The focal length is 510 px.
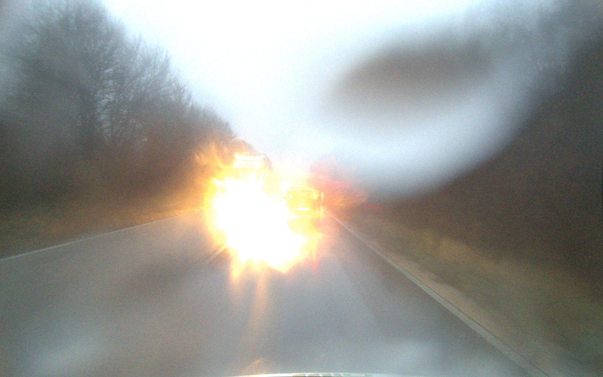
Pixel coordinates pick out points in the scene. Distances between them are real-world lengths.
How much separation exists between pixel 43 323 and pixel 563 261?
11.5m

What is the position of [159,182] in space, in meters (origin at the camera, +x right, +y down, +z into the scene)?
(-10.83, -0.19, 37.28)

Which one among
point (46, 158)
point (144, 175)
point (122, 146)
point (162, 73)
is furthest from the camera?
point (162, 73)

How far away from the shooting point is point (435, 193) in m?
26.6

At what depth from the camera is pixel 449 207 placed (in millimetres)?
25049

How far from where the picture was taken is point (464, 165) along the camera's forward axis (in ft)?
74.5

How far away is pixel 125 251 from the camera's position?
37.8 feet

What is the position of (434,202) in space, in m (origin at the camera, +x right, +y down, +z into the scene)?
(6.71, 0.83, 26.59)

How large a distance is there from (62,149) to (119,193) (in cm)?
646

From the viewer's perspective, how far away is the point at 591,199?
11107 millimetres

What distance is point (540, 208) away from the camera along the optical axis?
15369 millimetres

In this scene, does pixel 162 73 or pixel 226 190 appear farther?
pixel 226 190

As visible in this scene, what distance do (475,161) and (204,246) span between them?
44.6 ft

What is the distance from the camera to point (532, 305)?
6449 millimetres

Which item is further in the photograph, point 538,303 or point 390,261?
point 390,261

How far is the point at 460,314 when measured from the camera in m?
6.48

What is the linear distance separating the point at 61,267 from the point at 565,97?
56.6 ft

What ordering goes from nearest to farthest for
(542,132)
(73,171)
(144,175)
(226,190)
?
1. (542,132)
2. (73,171)
3. (144,175)
4. (226,190)

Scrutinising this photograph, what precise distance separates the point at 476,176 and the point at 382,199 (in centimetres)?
2313

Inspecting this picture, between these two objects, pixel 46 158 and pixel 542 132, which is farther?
pixel 46 158

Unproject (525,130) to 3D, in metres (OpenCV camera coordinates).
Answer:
(8.92, -2.14, 20.60)

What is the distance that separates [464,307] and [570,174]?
887 centimetres

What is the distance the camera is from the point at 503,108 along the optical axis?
20.5m
